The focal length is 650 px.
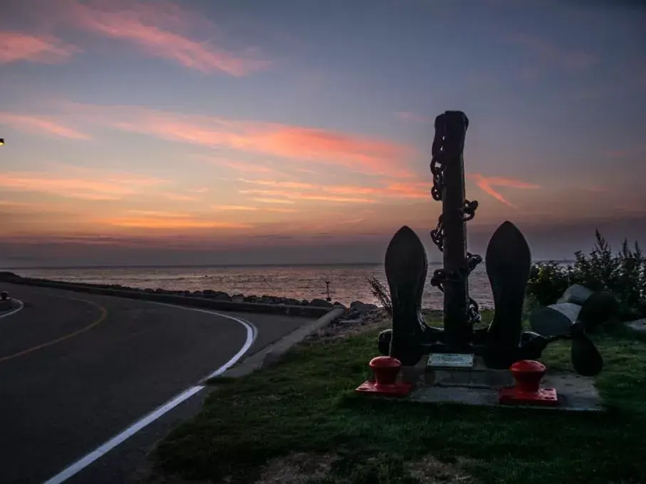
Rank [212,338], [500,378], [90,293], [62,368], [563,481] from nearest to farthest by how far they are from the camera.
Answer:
[563,481]
[500,378]
[62,368]
[212,338]
[90,293]

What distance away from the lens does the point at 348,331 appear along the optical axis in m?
14.1

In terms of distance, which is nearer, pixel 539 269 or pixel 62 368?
pixel 62 368

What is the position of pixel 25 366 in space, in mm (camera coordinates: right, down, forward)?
(-4676, 1965, 10088)

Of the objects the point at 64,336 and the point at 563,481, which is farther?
the point at 64,336

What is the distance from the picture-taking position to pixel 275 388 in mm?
7711

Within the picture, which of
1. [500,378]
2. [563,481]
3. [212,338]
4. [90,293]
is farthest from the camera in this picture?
[90,293]

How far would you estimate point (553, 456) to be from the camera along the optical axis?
4.97 metres

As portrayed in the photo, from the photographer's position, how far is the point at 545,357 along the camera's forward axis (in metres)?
9.31

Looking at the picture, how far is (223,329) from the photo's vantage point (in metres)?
15.4

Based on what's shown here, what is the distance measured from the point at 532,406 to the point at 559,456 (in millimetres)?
1393

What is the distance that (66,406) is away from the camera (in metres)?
7.39

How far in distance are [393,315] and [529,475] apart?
3143 mm

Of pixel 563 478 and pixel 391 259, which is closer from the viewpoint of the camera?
pixel 563 478

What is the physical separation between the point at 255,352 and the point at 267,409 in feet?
16.5

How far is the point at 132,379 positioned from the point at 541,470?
239 inches

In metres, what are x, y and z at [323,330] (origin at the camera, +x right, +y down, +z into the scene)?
(0.00, 1.91, 13.98)

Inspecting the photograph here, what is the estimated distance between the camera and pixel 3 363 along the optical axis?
34.2ft

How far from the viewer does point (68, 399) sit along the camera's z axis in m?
7.76

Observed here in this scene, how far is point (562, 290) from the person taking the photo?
15.0 m

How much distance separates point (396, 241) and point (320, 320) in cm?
897

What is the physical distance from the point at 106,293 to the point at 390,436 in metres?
28.2

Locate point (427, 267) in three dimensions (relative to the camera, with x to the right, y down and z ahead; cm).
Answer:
(121, 30, 758)
